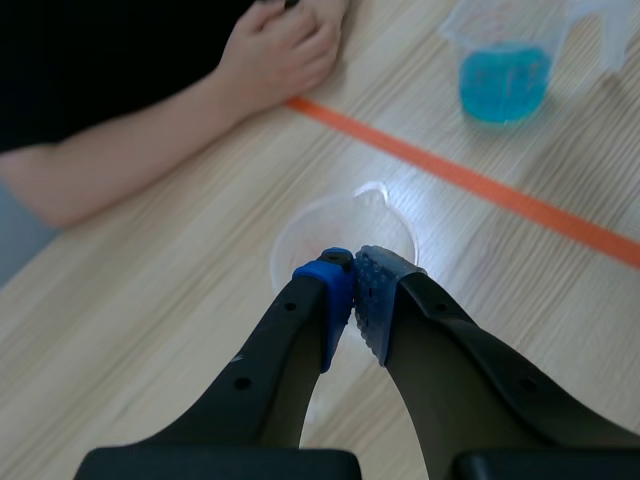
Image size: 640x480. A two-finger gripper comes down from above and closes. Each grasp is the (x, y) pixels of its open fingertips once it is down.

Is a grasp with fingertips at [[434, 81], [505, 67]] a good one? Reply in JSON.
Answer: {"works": false, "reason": "slips"}

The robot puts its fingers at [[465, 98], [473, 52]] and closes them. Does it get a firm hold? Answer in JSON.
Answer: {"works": true}

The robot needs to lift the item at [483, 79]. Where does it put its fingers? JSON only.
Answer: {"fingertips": [[455, 82], [568, 61]]}

